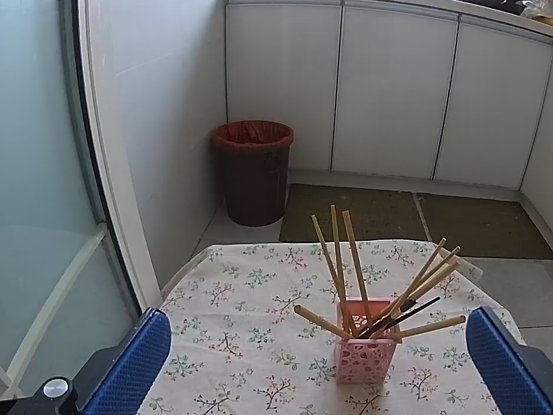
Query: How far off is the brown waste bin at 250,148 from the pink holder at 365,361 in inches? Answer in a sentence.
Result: In the real scene, the pink holder at 365,361 and the brown waste bin at 250,148 are separated by 29.8 in, point to point.
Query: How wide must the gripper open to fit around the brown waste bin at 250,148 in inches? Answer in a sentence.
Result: Side to side, the width of the brown waste bin at 250,148 is about 8.6 in.
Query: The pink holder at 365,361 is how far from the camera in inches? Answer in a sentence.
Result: In camera coordinates, the pink holder at 365,361 has a depth of 17.1 in.
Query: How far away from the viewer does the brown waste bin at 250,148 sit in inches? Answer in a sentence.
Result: The range from the camera to the brown waste bin at 250,148 is 40.9 in.
